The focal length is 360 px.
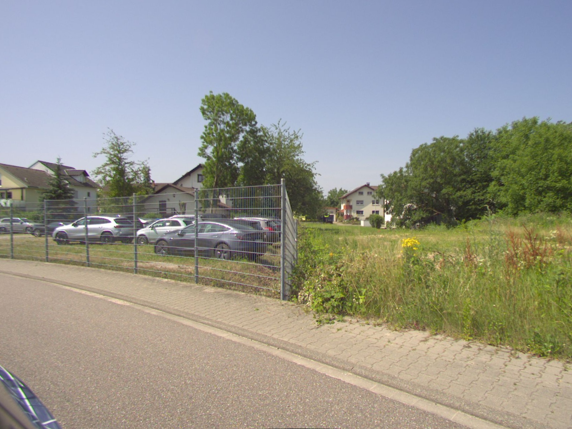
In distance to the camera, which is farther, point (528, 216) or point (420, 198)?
point (420, 198)

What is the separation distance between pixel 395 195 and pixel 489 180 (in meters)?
10.8

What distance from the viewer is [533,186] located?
104 ft

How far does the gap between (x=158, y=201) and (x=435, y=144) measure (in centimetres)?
3803

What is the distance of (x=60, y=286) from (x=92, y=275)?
97 cm

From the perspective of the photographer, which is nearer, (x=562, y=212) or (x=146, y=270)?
(x=146, y=270)

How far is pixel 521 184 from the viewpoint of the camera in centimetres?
3252

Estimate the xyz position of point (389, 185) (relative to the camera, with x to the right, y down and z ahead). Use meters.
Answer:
(14.13, -3.84, 47.94)

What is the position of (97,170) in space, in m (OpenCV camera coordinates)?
(-22.82, -5.21, 44.56)

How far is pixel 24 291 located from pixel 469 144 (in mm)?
45503

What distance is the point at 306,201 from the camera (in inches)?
1765

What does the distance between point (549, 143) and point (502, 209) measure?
30.2 ft

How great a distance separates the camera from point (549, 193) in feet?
102

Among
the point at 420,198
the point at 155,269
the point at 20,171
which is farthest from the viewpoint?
the point at 20,171

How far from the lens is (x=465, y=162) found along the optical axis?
44.0m

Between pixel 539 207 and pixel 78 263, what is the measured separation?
1390 inches

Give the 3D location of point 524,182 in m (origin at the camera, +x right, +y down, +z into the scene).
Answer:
(22.34, -2.89, 32.38)

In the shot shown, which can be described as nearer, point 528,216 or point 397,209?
point 528,216

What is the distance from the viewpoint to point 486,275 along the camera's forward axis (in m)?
5.12

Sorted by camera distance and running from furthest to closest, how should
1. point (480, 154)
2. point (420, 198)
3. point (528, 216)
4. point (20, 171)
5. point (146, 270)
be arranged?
point (20, 171) → point (420, 198) → point (480, 154) → point (528, 216) → point (146, 270)

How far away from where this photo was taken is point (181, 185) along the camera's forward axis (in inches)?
2445

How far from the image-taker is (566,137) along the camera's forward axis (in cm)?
3202

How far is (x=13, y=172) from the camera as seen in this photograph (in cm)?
5634
